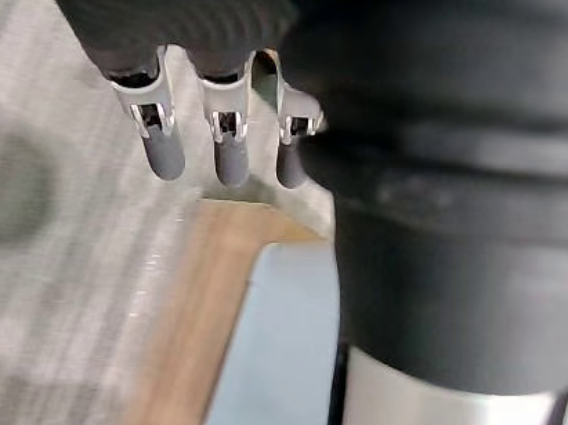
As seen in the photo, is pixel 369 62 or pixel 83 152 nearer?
pixel 369 62

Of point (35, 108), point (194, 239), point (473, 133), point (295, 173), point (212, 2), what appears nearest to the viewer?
point (473, 133)

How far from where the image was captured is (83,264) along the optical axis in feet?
2.02

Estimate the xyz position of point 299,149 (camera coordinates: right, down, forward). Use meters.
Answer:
(0.003, -0.011, 0.074)

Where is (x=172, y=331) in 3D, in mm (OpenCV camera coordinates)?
(-185, 198, 673)

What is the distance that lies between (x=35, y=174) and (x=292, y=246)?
1.202 ft

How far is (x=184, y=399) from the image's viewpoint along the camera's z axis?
2.005 feet

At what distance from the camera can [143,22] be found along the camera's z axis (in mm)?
82

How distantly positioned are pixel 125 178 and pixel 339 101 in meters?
0.65

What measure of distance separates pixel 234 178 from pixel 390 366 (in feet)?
0.46

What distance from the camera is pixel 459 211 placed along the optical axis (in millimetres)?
53

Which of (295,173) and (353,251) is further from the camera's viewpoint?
(295,173)

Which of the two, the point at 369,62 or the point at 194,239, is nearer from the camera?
the point at 369,62

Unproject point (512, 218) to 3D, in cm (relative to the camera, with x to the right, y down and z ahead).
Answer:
(2.8, 0.1, 5.2)

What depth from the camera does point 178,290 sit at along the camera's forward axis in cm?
69.9

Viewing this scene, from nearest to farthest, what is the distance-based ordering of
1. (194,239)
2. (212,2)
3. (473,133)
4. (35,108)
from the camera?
(473,133)
(212,2)
(35,108)
(194,239)

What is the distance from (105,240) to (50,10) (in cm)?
32.1

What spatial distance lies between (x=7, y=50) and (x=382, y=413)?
2.126ft

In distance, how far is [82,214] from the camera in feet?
2.01

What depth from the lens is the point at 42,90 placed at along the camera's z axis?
1.877 feet

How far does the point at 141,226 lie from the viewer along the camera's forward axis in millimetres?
681

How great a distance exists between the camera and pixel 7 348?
1.794 feet

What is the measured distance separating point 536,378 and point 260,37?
7.5cm
